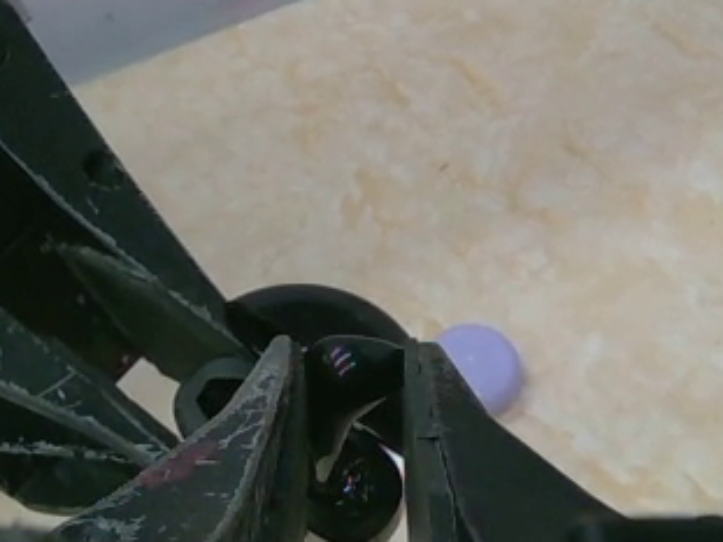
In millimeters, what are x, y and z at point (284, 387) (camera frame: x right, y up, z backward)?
(-10, -15, -121)

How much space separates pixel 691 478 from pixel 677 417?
3.2 cm

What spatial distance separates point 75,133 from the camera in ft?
0.628

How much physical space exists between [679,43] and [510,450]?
590mm

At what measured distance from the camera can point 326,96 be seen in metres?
0.618

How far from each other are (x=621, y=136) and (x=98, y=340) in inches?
16.70

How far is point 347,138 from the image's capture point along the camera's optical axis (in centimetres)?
59.0

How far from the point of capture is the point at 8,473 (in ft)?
0.681

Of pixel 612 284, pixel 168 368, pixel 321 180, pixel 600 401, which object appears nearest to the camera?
pixel 168 368

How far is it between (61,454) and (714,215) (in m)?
0.431

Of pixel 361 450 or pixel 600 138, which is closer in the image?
pixel 361 450

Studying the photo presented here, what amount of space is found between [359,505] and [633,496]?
0.295 meters

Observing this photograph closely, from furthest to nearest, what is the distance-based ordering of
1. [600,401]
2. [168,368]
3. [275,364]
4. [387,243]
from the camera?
1. [387,243]
2. [600,401]
3. [168,368]
4. [275,364]

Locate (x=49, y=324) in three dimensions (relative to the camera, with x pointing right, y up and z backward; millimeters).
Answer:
(-73, -12, -218)

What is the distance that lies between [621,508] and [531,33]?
355mm

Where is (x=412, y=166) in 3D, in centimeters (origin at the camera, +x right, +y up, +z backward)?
(3.2, 6.6, -56.9)

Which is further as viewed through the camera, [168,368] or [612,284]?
[612,284]

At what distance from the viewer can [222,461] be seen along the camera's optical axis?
95 millimetres

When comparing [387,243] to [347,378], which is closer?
[347,378]

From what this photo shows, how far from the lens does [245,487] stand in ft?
0.291

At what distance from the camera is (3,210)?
204mm

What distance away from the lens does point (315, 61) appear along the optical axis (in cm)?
64.2

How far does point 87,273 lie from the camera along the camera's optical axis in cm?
21.2
